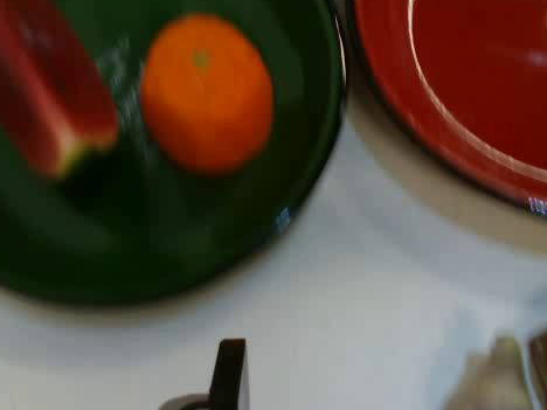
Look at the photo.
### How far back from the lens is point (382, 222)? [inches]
13 in

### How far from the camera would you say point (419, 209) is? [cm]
34 cm

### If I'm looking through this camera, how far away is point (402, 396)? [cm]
31 cm

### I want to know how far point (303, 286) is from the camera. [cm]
33 cm

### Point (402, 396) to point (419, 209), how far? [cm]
9 cm

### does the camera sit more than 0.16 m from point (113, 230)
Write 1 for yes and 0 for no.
1

